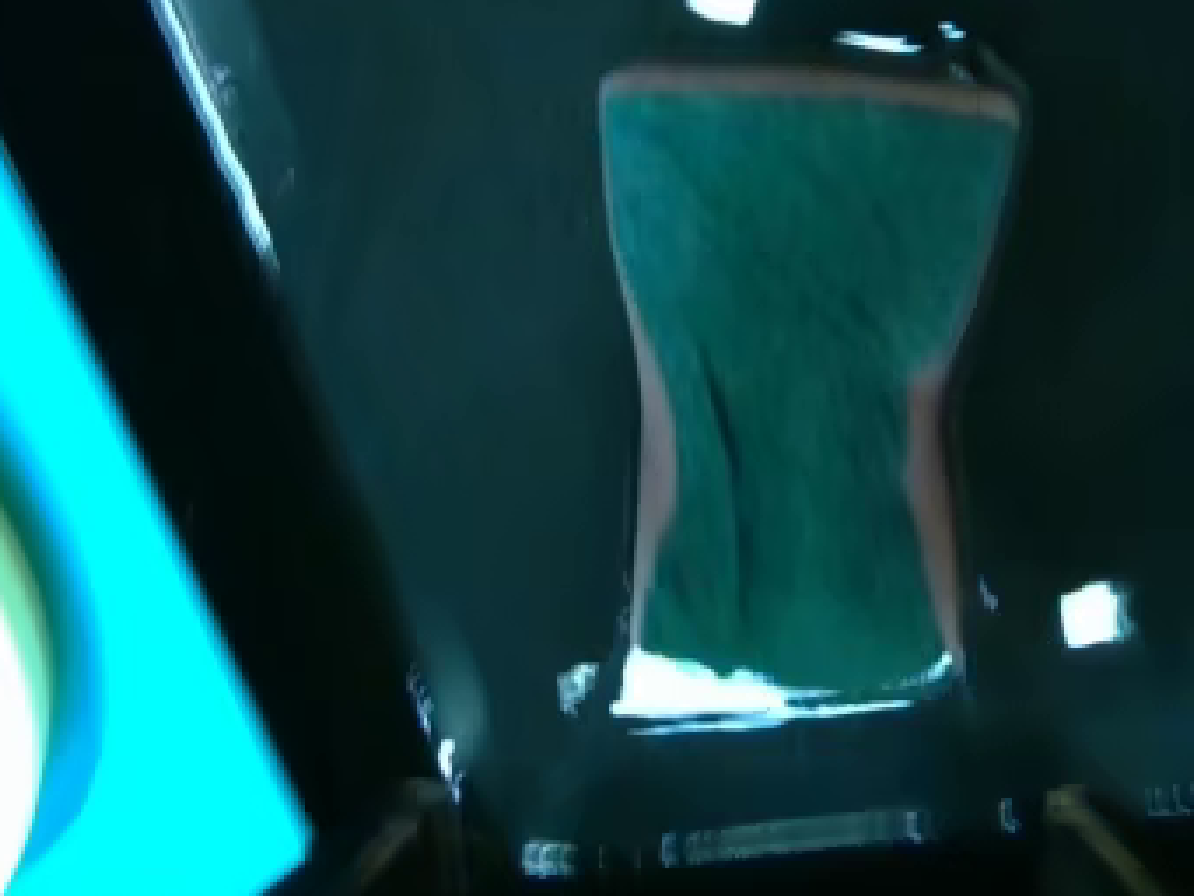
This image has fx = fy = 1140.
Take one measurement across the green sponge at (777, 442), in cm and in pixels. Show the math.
Actual span ≈ 9.0 cm
Edges: (755, 674), (813, 71)
Apparent span = √((813 - 755)² + (674 - 71)²) = 606 px
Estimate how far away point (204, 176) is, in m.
0.179
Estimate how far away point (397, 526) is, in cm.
20.3
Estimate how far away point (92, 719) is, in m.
0.231
